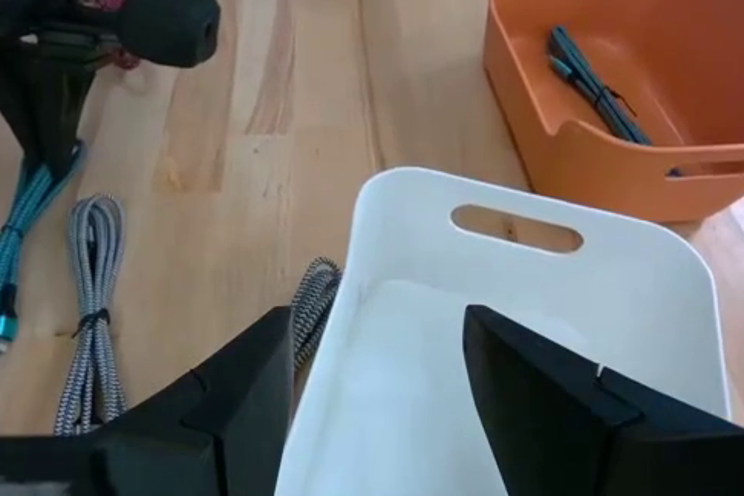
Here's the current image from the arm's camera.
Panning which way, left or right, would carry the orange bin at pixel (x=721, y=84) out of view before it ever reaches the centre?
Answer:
Left.
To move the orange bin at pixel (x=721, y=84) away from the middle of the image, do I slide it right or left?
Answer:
Right.
